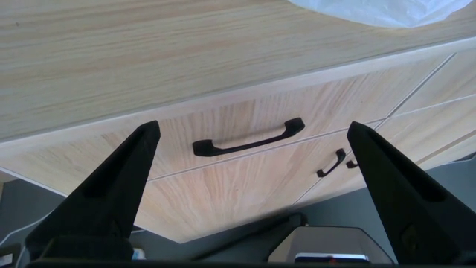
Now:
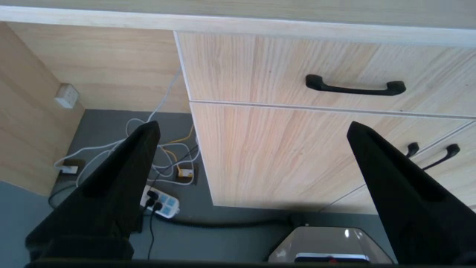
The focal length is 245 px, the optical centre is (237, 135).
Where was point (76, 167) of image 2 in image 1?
[10, 256]
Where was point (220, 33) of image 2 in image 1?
[52, 145]
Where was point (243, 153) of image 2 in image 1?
[176, 209]
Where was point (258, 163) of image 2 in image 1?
[198, 208]
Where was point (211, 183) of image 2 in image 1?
[162, 235]
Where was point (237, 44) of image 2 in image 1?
[85, 146]
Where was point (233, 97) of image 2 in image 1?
hidden
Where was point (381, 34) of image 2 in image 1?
[248, 94]
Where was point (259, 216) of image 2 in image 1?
[229, 237]
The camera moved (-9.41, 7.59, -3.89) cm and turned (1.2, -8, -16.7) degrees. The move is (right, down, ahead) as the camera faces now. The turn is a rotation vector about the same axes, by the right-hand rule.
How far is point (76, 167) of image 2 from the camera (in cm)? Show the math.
Match in image 1: (10, 256)
Lens distortion: small
Corrected for the turn = (10, 256) rotated by (-1.2, 8, 16.7) degrees = (43, 190)
Shift in x = 43 − 76 = -33 px
Pixels from centre = 43 − 237 = -194 px
Depth = (focal length × move right − pixels from centre × move ahead) ÷ shift = (245 × (-9.41) − (-194) × (-3.89)) ÷ (-33) = (-2305.45 − 754.66) ÷ (-33) = -3060.11 ÷ (-33) = 92.7 cm
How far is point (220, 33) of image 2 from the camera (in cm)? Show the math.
Match in image 1: (52, 145)
Lens distortion: small
Corrected for the turn = (52, 145) rotated by (-1.2, 8, 16.7) degrees = (104, 105)
Shift in x = 104 − 220 = -116 px
Pixels from centre = 104 − 237 = -133 px
Depth = (focal length × move right − pixels from centre × move ahead) ÷ shift = (245 × (-9.41) − (-133) × (-3.89)) ÷ (-116) = (-2305.45 − 517.37) ÷ (-116) = -2822.82 ÷ (-116) = 24.3 cm
